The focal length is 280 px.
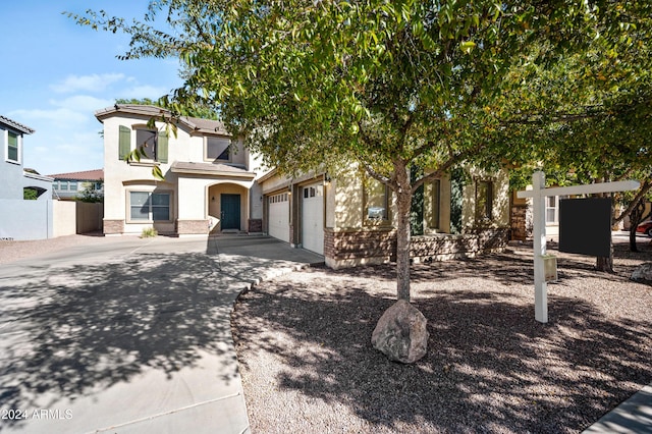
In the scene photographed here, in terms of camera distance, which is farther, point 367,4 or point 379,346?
point 379,346

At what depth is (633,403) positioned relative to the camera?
2.73 m

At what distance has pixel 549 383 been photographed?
120 inches

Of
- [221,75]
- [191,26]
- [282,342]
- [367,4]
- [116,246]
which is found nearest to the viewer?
[367,4]

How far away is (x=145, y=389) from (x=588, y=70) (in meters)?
7.82

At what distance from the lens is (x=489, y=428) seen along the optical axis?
2.46 metres

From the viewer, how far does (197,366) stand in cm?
324

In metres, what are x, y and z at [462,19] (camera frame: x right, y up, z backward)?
(1.48, 2.14, -3.07)

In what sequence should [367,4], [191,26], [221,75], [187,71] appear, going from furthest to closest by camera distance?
1. [187,71]
2. [191,26]
3. [221,75]
4. [367,4]

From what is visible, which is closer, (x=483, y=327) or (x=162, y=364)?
(x=162, y=364)

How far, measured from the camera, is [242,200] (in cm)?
1775

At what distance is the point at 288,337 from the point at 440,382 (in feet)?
6.71

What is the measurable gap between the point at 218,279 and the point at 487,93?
6439mm

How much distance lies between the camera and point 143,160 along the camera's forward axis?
1608 centimetres

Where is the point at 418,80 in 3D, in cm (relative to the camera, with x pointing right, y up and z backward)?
(122, 180, -373)

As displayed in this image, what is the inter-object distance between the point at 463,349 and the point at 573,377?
3.63 feet

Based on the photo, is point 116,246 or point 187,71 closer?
point 187,71

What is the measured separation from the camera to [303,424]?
2.48 metres

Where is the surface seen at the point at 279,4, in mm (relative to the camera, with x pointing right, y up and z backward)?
(-617, 2828, -3760)

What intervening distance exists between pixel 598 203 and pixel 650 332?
217cm

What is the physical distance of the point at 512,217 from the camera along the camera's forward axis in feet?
48.6

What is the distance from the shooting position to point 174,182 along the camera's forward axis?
54.4ft

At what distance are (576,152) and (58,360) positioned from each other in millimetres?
9131
